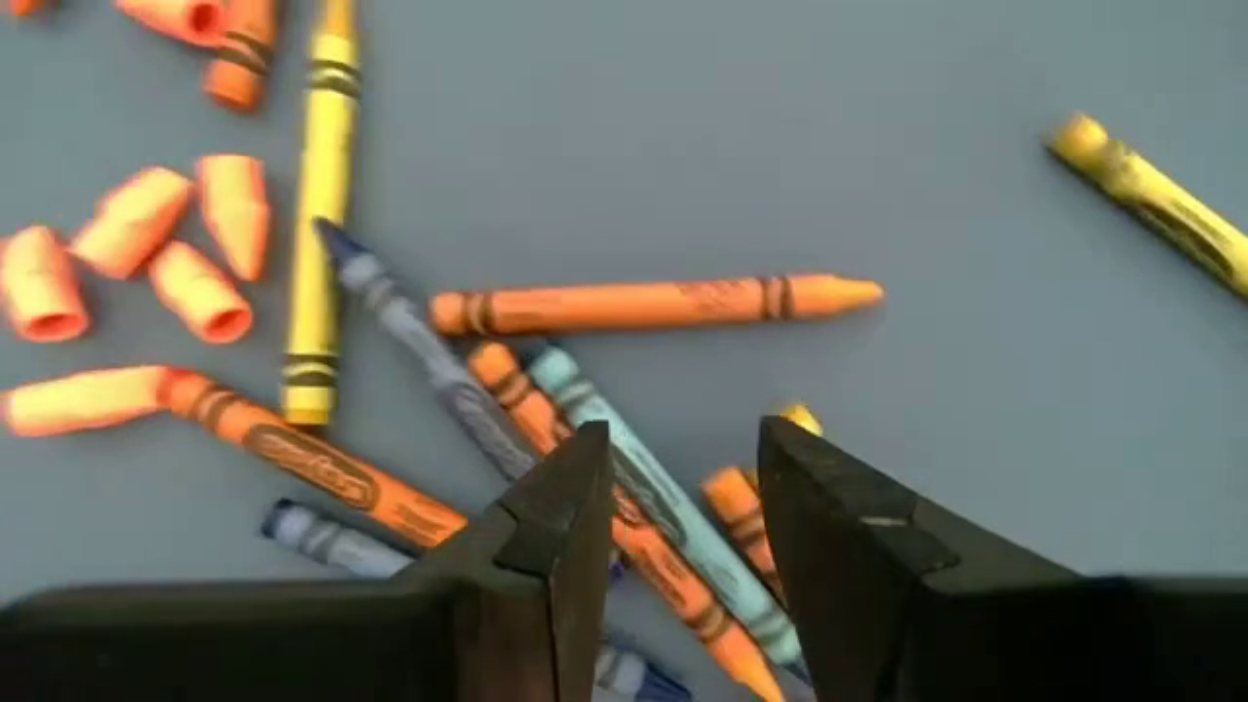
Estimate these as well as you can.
Next: overall length of the crayons at (654, 303). In m, please. No need to be exact. Just the number.
0.09
In this picture, how far from the camera is the crayons at (654, 303), in m? No need to be exact. Just the number.
0.13
